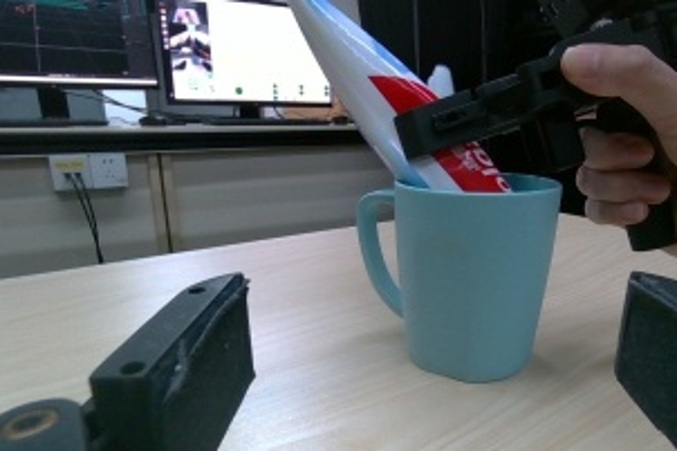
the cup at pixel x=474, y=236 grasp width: 3.8 in
